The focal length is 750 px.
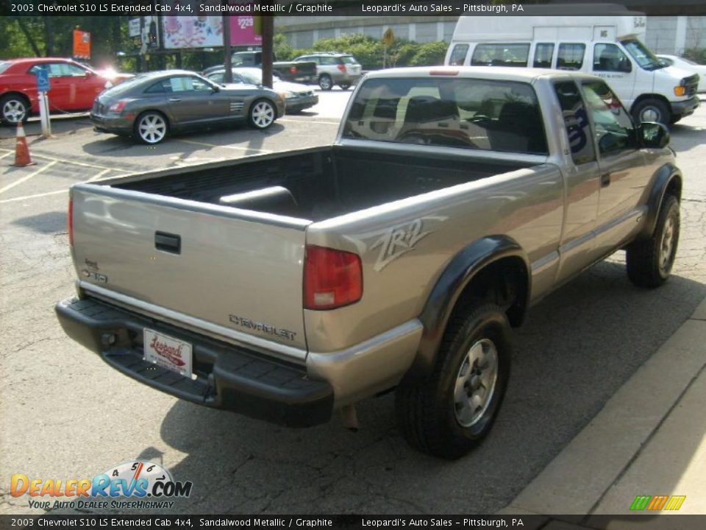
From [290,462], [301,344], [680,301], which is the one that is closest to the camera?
[301,344]

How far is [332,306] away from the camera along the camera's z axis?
2920 mm

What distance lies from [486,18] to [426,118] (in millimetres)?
12410

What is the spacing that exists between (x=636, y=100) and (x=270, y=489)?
1440 cm

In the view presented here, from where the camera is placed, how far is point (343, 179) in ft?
17.5

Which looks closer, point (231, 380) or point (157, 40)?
point (231, 380)

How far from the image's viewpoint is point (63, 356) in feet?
16.2

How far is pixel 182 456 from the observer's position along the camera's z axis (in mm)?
3736

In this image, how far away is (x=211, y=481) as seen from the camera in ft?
11.5

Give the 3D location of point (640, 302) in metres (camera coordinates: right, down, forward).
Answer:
(2.22, 0.29, 5.82)

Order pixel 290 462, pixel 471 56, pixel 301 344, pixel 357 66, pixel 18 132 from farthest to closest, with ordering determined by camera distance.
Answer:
pixel 357 66 > pixel 471 56 > pixel 18 132 > pixel 290 462 > pixel 301 344

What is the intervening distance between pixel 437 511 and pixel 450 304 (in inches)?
35.5

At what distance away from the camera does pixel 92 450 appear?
3785mm

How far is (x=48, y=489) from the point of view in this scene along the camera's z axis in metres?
3.49

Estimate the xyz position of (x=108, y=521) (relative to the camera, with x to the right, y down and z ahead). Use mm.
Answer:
(-1066, 1117, 3273)

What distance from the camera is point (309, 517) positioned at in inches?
128

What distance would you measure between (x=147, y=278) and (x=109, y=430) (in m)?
1.02

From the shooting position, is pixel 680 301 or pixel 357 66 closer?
pixel 680 301

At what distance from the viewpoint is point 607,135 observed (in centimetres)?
501

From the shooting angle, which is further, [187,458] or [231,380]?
[187,458]

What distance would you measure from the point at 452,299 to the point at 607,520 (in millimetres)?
1128

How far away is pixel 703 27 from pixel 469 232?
44.0 metres

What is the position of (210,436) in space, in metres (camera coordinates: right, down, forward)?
(-0.75, 0.90, 3.94)
